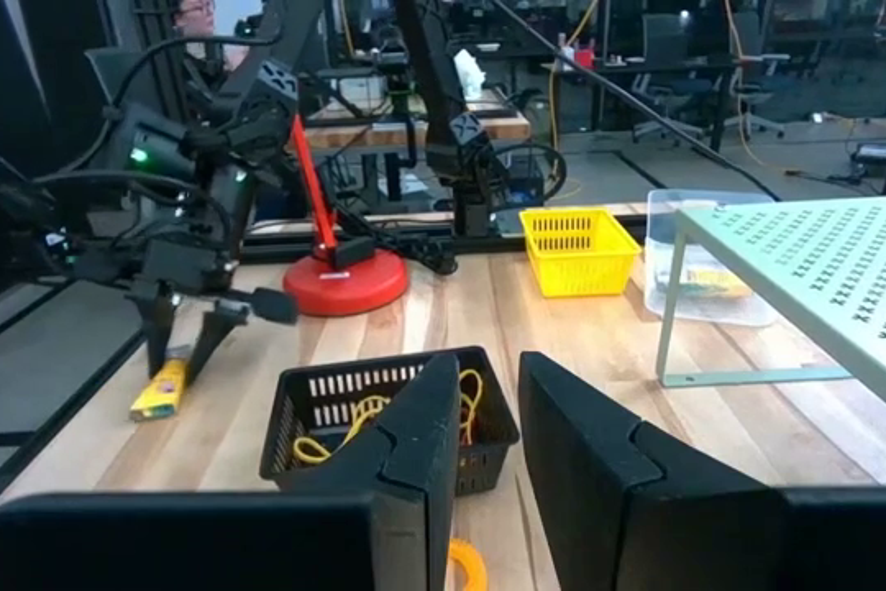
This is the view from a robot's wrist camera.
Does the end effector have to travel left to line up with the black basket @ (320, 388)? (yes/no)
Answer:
yes
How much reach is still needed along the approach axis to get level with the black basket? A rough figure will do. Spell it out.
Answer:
two hundred fifty-seven millimetres
